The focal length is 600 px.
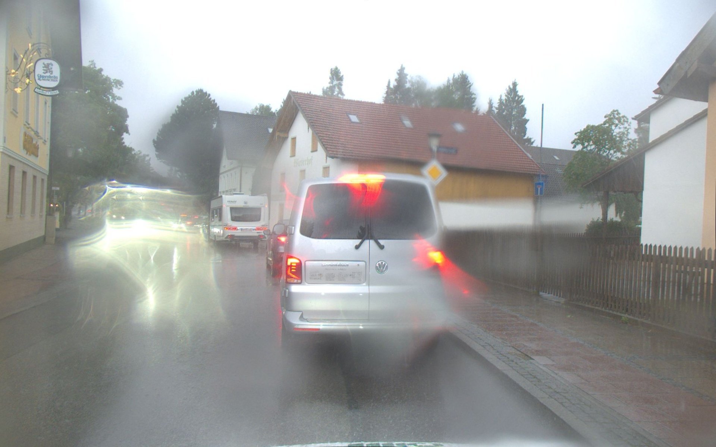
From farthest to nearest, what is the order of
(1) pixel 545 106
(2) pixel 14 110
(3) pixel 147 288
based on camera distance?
(1) pixel 545 106 → (2) pixel 14 110 → (3) pixel 147 288

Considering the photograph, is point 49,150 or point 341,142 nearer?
point 49,150

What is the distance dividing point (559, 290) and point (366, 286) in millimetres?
5918

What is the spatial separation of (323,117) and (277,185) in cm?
855

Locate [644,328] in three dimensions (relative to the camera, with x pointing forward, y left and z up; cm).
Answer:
(812, -378, -140)

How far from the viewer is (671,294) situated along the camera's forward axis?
7797mm

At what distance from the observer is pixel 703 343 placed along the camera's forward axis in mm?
7131

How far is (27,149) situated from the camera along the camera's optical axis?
63.1 ft

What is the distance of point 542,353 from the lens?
661cm

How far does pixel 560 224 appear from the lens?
4171 cm

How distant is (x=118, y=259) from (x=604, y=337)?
1691 cm

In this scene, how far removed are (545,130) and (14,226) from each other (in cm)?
2150

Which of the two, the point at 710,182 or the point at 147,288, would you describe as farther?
the point at 147,288

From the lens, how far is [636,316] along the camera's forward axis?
8.53 m

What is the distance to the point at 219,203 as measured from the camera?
101ft

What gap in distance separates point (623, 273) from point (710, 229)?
3171mm

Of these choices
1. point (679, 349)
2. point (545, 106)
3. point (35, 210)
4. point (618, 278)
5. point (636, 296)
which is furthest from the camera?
point (545, 106)

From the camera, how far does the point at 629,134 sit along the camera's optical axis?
29.9 metres

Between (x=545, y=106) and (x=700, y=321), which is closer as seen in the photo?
(x=700, y=321)

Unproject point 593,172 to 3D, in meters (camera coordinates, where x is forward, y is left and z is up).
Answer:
(30.81, -11.77, 2.32)

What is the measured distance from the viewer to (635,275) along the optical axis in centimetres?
863

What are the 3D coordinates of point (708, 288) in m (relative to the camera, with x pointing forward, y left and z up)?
(7.13, -4.09, -0.77)

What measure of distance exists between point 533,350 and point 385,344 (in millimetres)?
1656
